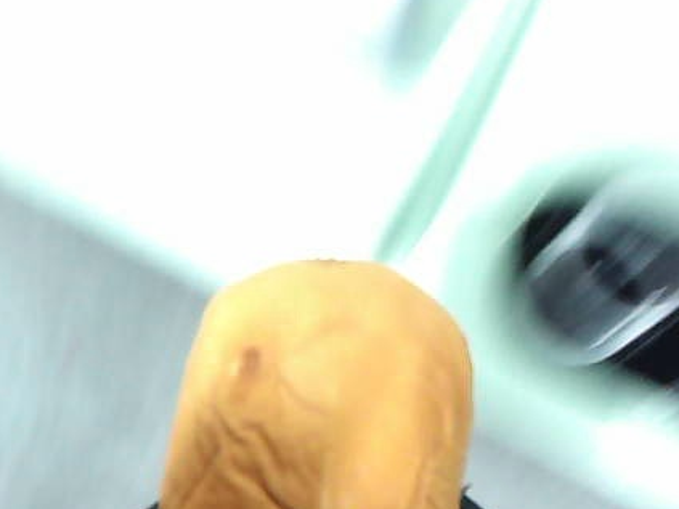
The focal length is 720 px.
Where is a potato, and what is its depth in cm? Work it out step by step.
Location: (313, 482)
Edges: (161, 497), (458, 501)
Span in the image = sqrt((458 - 161)^2 + (501 - 497)^2) = 297 px
Physical span ≈ 4.3 cm
Distance = focal length * physical span / span in the image = 720 * 4.3 / 297 = 10.4 cm
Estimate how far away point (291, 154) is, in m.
0.189
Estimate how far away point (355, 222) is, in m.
0.189
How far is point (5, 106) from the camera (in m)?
0.211
